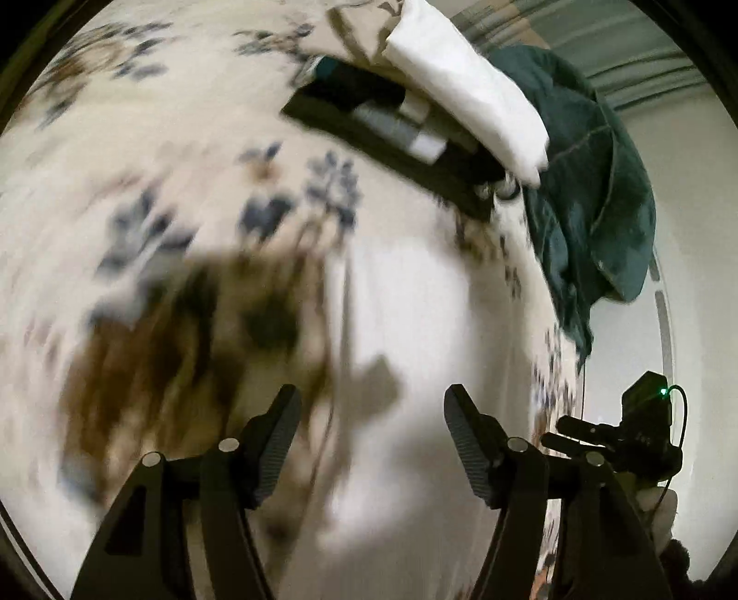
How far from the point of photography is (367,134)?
289 mm

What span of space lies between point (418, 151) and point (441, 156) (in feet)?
0.110

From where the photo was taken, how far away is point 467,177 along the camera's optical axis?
354 millimetres

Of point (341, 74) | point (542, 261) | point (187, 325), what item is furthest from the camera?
point (542, 261)

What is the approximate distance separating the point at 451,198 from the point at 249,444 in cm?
39.5

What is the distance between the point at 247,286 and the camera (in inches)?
7.82

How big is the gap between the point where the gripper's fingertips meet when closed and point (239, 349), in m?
0.110

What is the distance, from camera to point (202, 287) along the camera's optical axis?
6.90 inches

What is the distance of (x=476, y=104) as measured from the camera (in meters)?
0.227

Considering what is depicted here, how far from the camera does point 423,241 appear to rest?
338 millimetres

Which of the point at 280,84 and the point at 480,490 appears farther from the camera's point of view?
the point at 280,84

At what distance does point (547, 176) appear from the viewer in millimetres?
564

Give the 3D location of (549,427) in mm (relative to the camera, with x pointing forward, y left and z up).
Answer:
(504, -401, -269)

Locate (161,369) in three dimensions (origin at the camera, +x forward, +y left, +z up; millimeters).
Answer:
(146, 139, -41)

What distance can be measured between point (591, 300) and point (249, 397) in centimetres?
92.8

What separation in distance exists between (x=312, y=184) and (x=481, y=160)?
233 mm

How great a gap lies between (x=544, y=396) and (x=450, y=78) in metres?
0.595

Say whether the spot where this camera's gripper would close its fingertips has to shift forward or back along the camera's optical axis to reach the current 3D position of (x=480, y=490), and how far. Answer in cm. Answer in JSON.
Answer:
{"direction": "back", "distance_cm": 5.6}

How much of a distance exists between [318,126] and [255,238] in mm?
163

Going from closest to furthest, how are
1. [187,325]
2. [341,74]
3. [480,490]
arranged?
[480,490] < [187,325] < [341,74]

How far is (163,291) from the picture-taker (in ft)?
0.511

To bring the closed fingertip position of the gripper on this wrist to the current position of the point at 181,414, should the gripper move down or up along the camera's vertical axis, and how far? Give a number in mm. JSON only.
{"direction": "down", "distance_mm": 36}

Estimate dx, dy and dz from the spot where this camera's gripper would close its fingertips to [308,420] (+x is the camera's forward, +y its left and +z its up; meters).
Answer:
(0.078, 0.050, -0.055)

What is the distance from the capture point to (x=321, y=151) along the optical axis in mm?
268

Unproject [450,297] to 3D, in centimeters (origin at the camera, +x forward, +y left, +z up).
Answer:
(35.2, -10.1, 1.4)

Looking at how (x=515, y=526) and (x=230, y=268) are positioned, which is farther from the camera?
(x=230, y=268)

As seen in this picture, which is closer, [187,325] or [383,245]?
[187,325]
